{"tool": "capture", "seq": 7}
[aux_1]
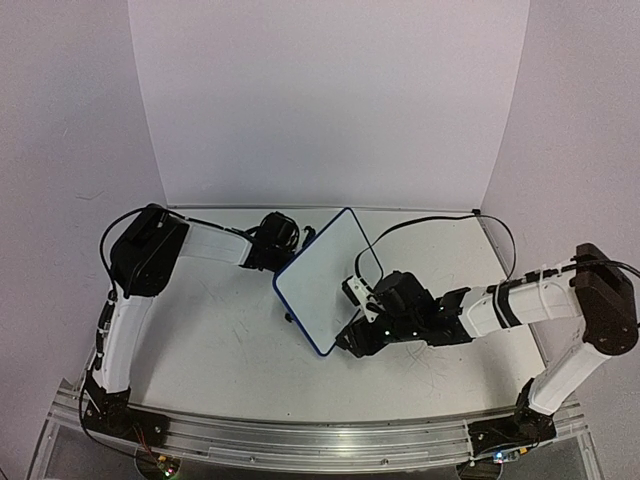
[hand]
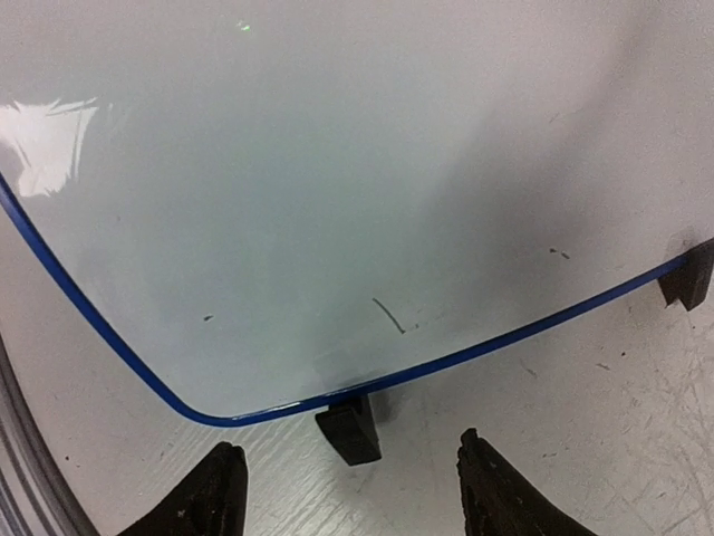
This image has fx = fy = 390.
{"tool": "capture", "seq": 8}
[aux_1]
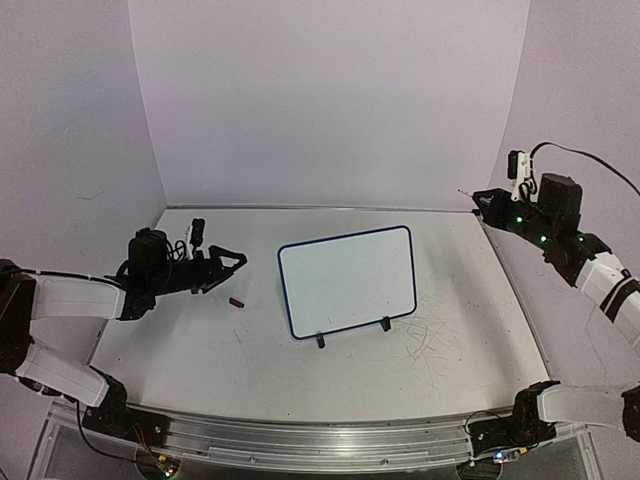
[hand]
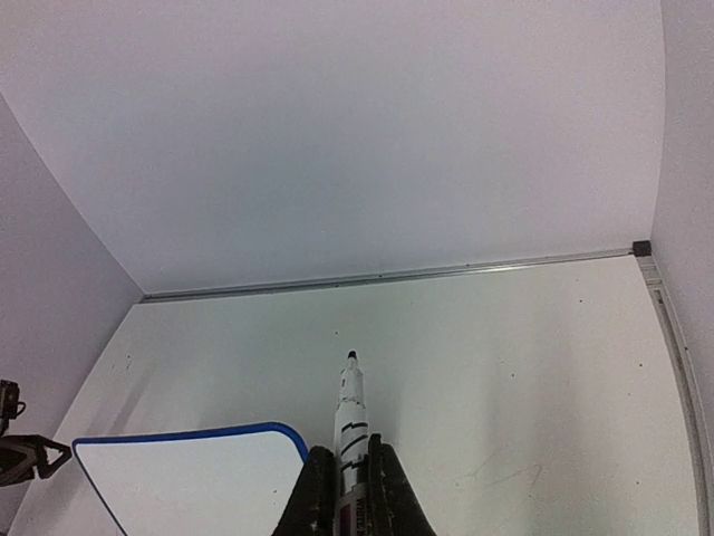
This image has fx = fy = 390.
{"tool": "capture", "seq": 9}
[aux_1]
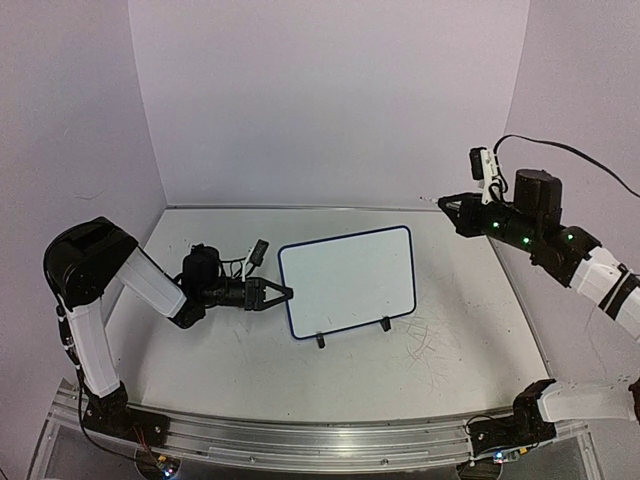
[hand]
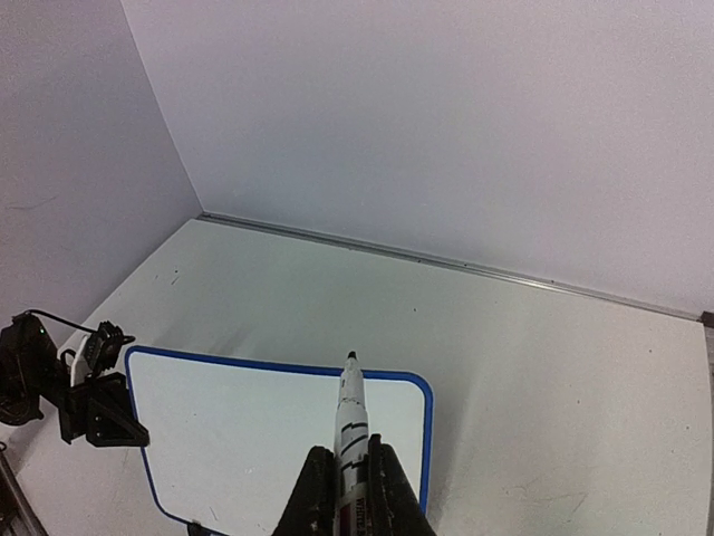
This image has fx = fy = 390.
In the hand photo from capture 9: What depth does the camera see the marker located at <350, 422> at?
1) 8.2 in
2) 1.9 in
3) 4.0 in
3
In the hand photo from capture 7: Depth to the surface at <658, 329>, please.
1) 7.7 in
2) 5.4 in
2
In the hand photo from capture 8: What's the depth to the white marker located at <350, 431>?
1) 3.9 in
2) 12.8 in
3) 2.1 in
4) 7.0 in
1
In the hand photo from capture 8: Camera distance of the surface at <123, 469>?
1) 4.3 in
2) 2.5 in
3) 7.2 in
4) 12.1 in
4
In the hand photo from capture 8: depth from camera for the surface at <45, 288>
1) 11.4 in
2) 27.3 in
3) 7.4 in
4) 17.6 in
2
